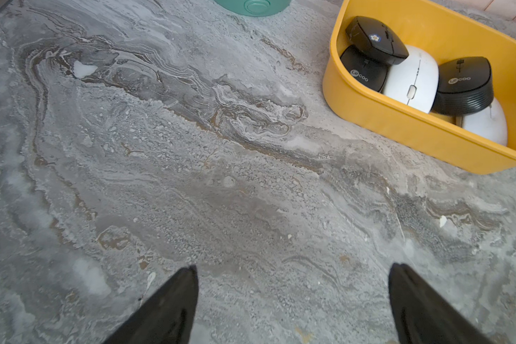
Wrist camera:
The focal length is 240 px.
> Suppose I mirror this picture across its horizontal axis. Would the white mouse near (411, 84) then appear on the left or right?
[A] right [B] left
A
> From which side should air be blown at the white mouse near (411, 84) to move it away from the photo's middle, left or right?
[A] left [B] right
A
